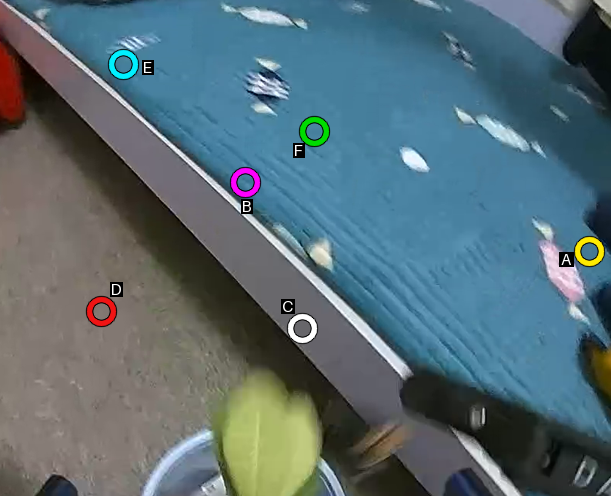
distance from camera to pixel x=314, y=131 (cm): 65.0
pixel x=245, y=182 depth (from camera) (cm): 56.7
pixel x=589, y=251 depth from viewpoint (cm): 63.7
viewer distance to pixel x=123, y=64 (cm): 69.3
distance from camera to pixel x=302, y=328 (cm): 57.7
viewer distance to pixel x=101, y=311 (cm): 87.6
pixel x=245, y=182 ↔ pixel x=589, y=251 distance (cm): 51.4
